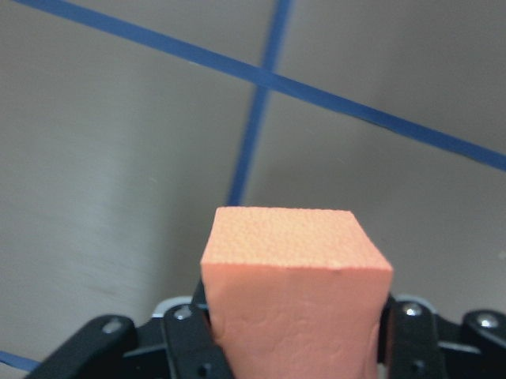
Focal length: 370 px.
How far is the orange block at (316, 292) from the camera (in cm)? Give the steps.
Actual size ~ 5.5 cm
Edge pixels: (205, 292), (387, 292)
Size in pixels = 387 - 205 = 182 px
Distance from the camera = focal length * actual size / size in pixels = 370 * 5.5 / 182 = 11.2 cm
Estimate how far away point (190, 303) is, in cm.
11.4
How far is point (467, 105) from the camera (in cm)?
22.9
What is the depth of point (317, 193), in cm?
24.7
